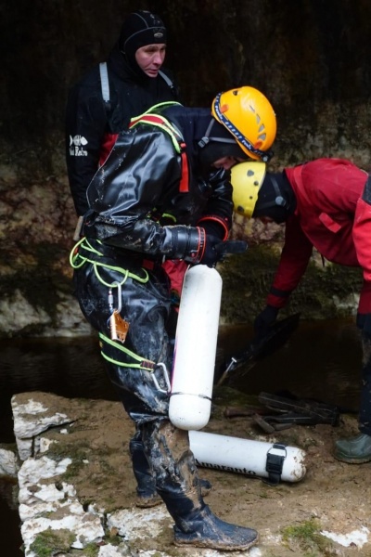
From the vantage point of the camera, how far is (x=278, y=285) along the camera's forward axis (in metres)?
4.66

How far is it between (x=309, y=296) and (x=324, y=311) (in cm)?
19

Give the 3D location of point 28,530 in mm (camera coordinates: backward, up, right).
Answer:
(-3705, -1193, -745)

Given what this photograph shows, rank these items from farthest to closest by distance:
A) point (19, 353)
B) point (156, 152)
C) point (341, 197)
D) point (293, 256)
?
point (19, 353) > point (293, 256) > point (341, 197) > point (156, 152)

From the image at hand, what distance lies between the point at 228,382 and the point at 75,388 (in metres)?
1.46

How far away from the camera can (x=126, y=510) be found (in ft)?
12.4

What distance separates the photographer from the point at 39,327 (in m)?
7.02

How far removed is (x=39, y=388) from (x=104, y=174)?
10.7 ft

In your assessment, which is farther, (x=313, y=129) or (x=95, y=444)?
(x=313, y=129)

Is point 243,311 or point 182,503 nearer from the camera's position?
point 182,503

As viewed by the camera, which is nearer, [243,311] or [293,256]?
[293,256]

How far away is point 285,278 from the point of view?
4621 millimetres

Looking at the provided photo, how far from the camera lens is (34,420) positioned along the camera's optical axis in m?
4.69

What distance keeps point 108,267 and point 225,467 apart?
1.37 meters

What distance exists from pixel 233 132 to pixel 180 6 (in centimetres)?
378

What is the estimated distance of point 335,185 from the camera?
3867mm

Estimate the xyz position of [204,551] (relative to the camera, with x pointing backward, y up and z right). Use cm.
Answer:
(-335, -117, 8)

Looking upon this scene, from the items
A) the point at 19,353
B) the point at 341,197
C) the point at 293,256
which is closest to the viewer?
the point at 341,197

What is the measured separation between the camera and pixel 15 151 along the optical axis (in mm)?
6910

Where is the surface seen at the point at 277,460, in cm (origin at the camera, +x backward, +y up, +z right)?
(-391, -91, 46)

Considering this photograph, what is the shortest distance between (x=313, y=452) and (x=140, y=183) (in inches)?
80.8

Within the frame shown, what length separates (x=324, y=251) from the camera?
4125 mm

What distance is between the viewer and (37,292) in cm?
702
